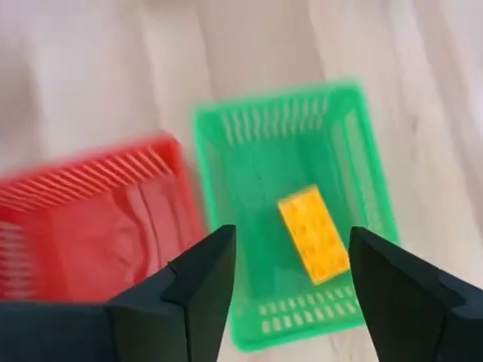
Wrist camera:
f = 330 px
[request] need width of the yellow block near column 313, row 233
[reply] Close to 1.3 inches.
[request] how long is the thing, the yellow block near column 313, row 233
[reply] 2.7 inches.
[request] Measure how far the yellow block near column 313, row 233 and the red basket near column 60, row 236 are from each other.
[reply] They're about 7.7 inches apart.
